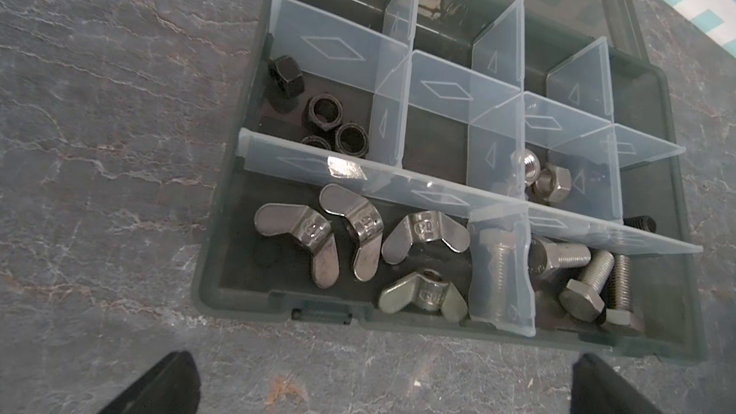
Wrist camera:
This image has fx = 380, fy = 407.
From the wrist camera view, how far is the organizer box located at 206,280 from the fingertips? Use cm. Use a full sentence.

Right now, the organizer box located at 206,280 is 8.7 centimeters from the gripper tips.

